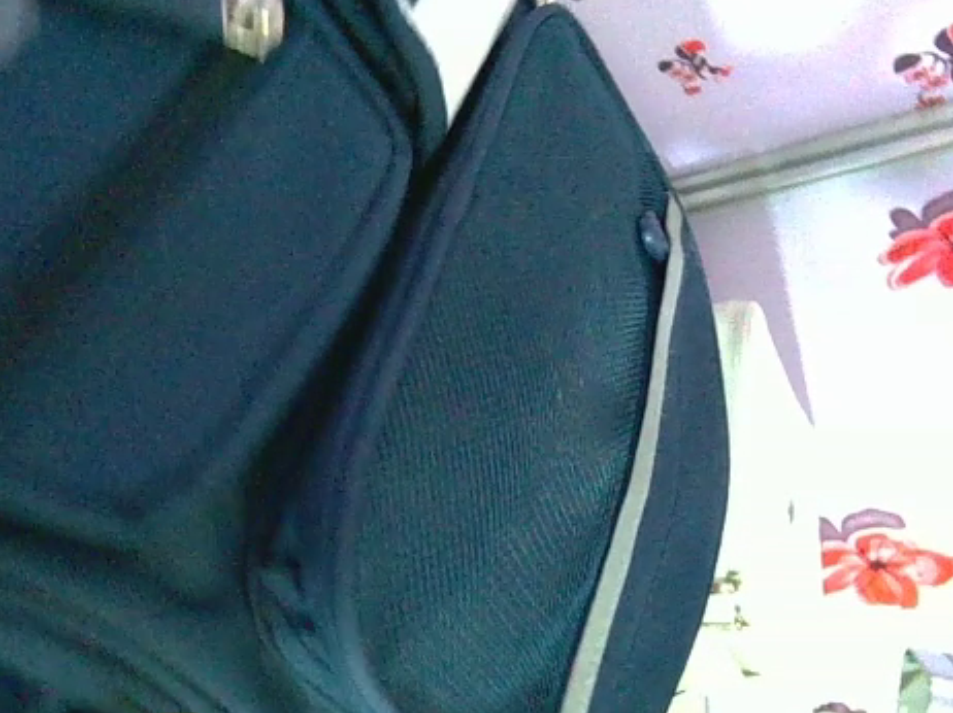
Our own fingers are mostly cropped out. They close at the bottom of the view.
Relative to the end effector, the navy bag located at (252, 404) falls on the left.
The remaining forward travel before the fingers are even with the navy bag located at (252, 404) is 2.9 in.
